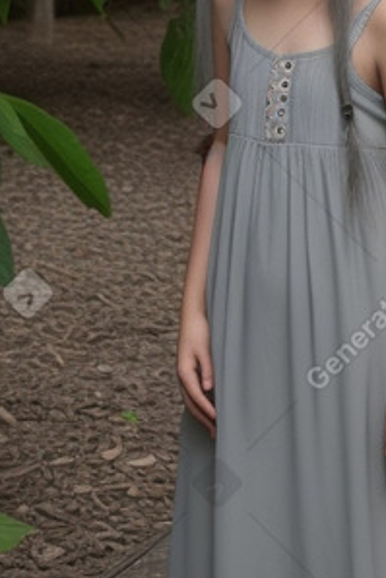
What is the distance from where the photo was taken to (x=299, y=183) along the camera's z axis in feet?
9.22

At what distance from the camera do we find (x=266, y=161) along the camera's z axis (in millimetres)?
2836

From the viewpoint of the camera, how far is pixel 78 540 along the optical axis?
4.48 m

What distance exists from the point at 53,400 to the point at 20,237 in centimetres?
159

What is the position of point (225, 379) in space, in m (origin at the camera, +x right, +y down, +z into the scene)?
(0.05, 0.13, 2.86)

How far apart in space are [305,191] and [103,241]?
159 inches

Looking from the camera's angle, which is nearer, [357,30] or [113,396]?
[357,30]

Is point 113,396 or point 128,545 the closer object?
point 128,545

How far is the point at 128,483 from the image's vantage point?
15.7 ft

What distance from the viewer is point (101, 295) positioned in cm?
623

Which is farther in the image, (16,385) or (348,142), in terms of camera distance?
(16,385)

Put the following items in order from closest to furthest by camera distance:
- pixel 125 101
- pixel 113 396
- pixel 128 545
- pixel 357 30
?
1. pixel 357 30
2. pixel 128 545
3. pixel 113 396
4. pixel 125 101

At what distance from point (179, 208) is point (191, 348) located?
4311 mm

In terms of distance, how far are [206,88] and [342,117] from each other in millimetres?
291

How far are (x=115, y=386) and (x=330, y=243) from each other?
2686 mm

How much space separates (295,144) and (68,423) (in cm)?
246

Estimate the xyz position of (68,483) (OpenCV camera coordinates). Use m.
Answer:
(-0.30, 0.48, 4.78)

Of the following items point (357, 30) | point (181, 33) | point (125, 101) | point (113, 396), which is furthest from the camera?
point (125, 101)

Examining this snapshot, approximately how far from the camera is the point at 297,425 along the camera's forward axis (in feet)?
9.19

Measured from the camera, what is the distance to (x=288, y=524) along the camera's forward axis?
9.30 feet

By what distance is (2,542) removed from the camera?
9.72ft

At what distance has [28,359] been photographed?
5663 millimetres

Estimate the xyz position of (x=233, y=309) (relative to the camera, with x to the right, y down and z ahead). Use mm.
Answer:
(59, 30, 2859)
